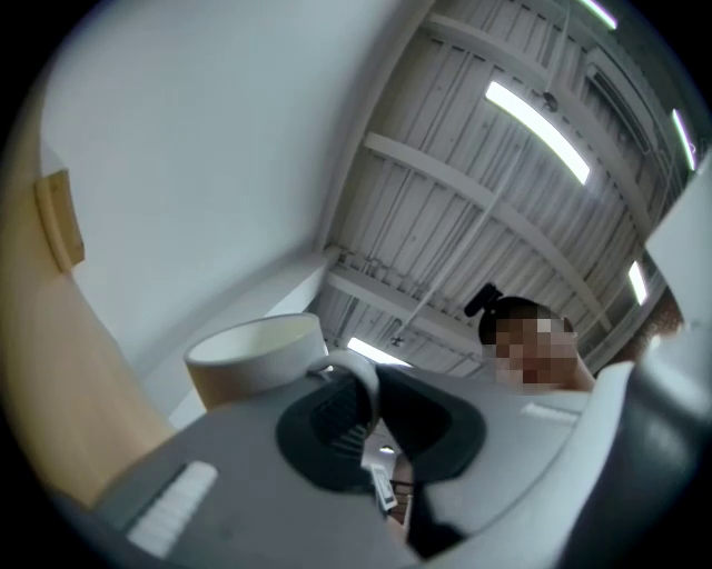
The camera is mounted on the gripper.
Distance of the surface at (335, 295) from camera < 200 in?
Yes.
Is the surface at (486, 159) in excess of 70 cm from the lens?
Yes.
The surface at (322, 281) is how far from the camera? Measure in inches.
Around 75.6 in.
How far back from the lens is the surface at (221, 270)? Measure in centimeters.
Around 75.5 cm.
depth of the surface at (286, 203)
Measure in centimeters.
Around 101.6 cm.
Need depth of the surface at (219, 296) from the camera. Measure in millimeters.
Around 802 mm.
